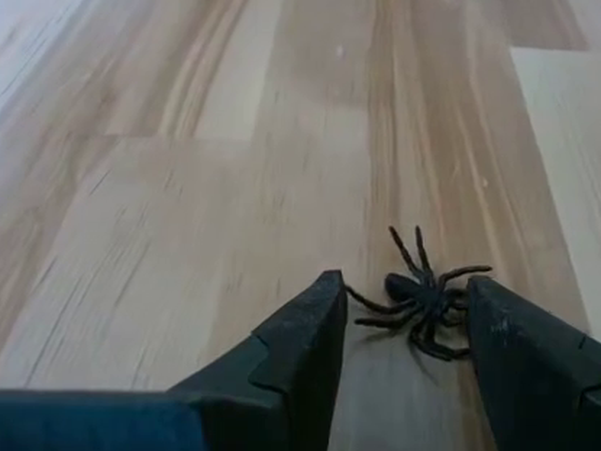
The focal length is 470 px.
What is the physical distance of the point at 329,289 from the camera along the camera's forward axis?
0.09 m

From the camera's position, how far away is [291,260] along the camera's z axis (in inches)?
3.92

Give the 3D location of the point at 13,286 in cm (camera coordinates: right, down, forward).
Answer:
(-5.5, 1.2, 10.0)

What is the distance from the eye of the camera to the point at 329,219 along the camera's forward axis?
0.344ft

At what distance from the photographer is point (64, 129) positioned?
122mm

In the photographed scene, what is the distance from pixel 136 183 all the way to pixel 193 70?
4.0 centimetres

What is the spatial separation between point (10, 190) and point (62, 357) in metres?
0.04

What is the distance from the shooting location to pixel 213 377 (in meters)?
0.06

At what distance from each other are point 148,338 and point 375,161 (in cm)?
6.3

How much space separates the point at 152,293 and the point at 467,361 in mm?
63

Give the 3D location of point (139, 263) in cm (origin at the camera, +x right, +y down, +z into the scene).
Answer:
(-3.2, 0.8, 10.1)

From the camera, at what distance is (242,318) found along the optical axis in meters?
0.09

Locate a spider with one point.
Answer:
(420, 302)

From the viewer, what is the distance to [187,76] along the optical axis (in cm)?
13.1

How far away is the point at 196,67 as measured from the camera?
134mm
